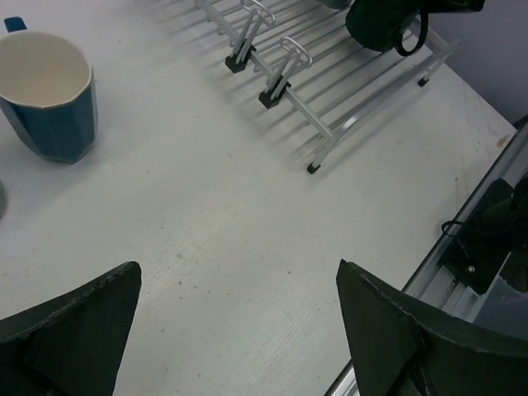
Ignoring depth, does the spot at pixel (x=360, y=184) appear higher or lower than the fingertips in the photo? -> higher
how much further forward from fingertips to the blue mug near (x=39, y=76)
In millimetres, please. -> 215
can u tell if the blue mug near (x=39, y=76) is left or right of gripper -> left
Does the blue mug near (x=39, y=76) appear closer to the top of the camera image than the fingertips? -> yes
